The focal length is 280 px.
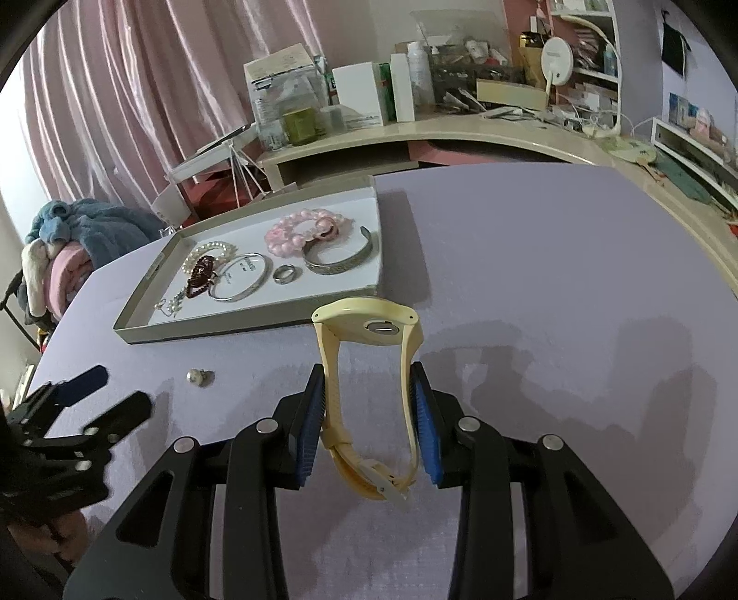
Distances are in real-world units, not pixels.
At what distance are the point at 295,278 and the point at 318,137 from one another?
1.933 feet

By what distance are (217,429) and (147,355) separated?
140 mm

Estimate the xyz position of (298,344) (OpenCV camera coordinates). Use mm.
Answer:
(-49, 31, 196)

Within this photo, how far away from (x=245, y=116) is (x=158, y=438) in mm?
1050

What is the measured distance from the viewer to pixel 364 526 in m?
0.107

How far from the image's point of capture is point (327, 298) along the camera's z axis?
0.185 meters

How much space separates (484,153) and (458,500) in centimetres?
65.1

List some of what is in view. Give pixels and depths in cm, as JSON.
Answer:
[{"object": "pearl earring", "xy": [199, 376], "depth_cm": 18.4}, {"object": "desk", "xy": [415, 134], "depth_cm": 57.1}, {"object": "pale yellow wristwatch", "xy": [367, 319], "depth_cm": 11.5}]

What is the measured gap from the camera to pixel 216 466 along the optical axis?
6.2 centimetres

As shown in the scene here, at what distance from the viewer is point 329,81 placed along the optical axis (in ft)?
1.949

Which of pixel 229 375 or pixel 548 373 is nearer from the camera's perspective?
pixel 548 373

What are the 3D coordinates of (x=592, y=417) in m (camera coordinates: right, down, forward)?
(0.128, 0.067, 0.115)

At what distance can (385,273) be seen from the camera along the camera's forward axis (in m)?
0.229

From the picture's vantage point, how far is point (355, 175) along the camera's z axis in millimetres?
688

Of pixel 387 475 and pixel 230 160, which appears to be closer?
pixel 387 475

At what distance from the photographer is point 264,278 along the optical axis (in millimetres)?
257

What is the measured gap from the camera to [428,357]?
6.65 inches
